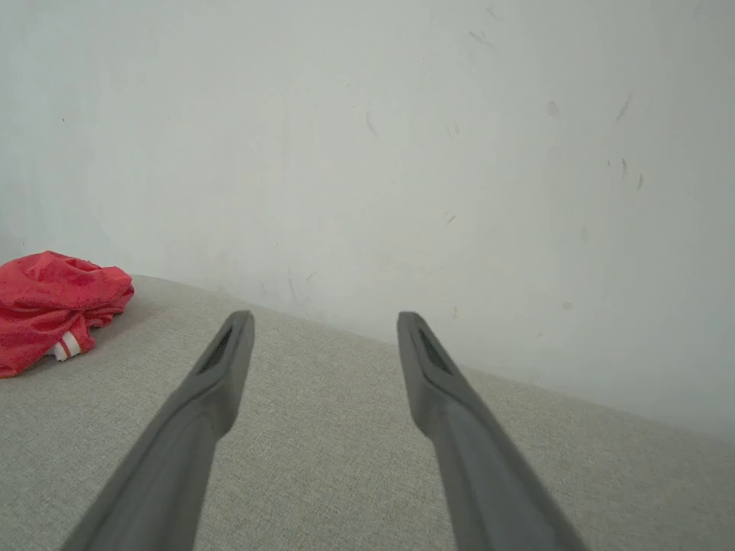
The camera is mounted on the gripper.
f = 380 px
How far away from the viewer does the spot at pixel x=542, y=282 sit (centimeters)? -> 47.5 centimetres
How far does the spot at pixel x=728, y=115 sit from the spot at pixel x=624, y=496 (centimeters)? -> 34.2 centimetres
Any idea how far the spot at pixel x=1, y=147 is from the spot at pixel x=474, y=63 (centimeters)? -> 105.6 centimetres
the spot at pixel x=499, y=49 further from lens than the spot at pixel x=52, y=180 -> no
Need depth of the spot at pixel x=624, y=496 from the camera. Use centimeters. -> 27.3 centimetres
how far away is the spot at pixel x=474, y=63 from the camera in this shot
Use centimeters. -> 41.4 centimetres
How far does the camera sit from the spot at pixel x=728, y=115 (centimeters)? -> 35.9 centimetres
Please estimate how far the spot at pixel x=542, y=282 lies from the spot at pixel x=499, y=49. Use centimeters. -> 26.2 centimetres
